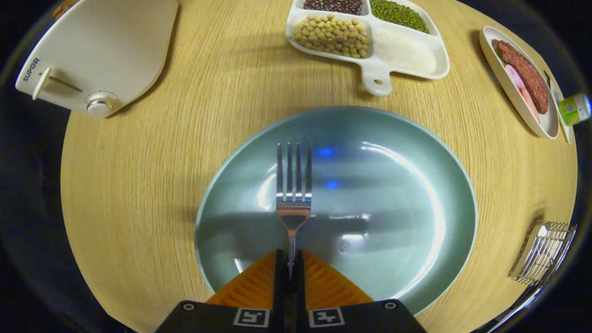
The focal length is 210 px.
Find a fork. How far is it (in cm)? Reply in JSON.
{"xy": [292, 200], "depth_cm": 14.7}
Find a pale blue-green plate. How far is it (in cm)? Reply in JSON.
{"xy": [390, 229], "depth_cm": 14.5}
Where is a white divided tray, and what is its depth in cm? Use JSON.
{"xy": [384, 31], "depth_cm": 15.4}
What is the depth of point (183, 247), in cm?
16.7
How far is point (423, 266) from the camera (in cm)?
13.4
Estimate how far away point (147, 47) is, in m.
0.139
